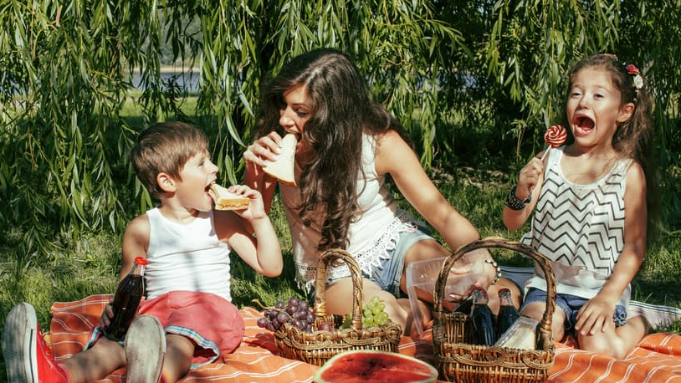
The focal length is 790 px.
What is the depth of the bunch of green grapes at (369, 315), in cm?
286.1
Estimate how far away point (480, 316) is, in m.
2.807
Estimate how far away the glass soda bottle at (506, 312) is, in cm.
286.5
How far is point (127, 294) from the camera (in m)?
2.816
